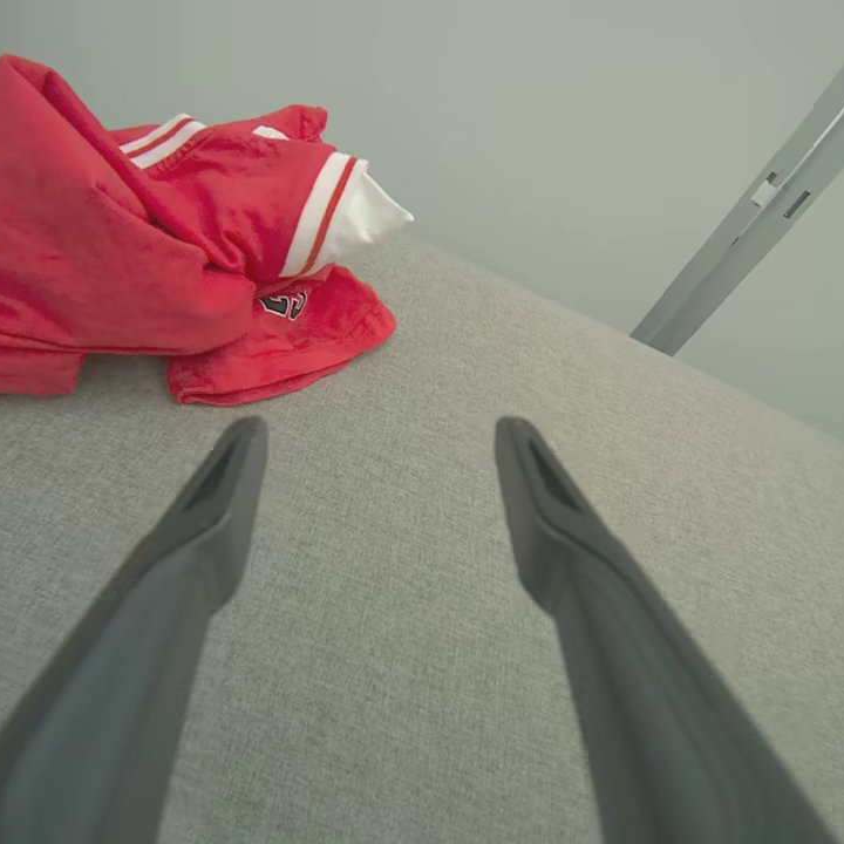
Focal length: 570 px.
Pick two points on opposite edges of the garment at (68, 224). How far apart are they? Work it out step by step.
True size ≈ 11.0 cm
Endpoints: (66, 82), (72, 389)
Size in the image = √((72 - 66)² + (389 - 82)²) = 307 px
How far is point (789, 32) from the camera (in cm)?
56.9
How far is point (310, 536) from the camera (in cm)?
22.5
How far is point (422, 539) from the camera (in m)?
0.241
